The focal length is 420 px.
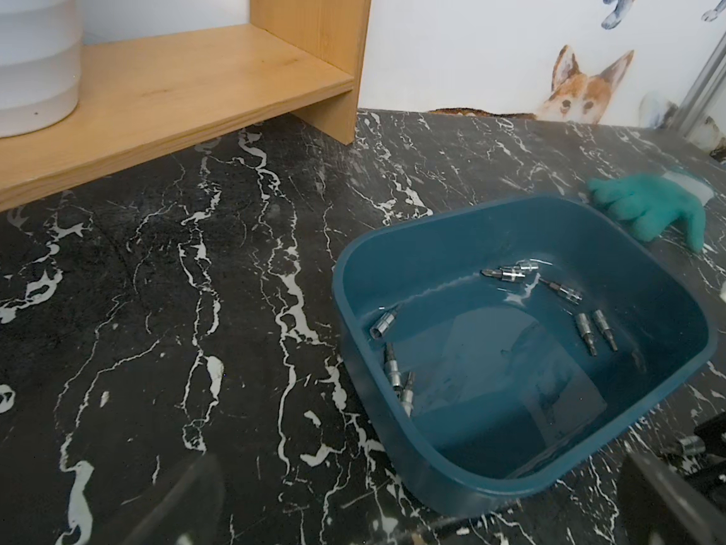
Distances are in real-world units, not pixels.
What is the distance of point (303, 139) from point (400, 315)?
24.4cm

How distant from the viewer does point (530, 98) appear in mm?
614

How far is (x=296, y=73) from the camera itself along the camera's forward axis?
408 mm

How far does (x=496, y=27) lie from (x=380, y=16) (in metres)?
0.163

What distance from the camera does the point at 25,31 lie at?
0.781 ft

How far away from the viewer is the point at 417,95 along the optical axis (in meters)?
0.573

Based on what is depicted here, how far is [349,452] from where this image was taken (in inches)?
9.82

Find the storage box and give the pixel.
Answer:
(354,286)

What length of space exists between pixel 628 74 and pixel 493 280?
0.529 m

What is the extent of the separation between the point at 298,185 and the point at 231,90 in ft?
0.306

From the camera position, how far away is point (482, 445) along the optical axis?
10.02 inches

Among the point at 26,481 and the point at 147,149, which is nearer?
the point at 26,481

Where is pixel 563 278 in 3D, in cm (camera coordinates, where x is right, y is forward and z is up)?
(18.0, 35.9, -0.5)

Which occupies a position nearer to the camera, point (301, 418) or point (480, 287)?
point (301, 418)

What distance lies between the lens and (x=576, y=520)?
0.771 feet

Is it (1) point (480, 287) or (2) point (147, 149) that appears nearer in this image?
(2) point (147, 149)

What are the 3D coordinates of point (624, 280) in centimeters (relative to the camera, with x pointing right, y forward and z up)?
(22.7, 34.0, -0.7)

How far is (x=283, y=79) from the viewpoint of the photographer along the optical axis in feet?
1.296
